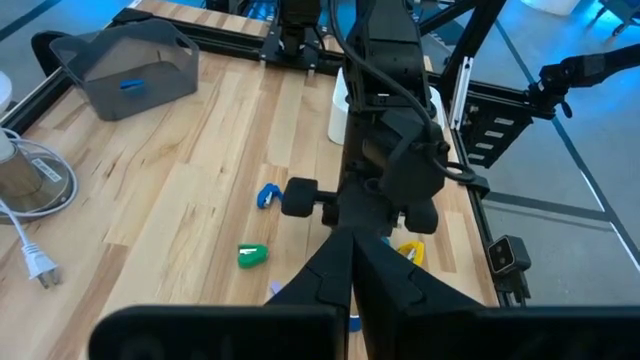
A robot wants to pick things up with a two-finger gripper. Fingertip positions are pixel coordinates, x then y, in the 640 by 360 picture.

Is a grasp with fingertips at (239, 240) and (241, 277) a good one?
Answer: Yes

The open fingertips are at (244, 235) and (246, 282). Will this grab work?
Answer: Yes

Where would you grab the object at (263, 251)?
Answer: [[245, 239], [257, 272]]

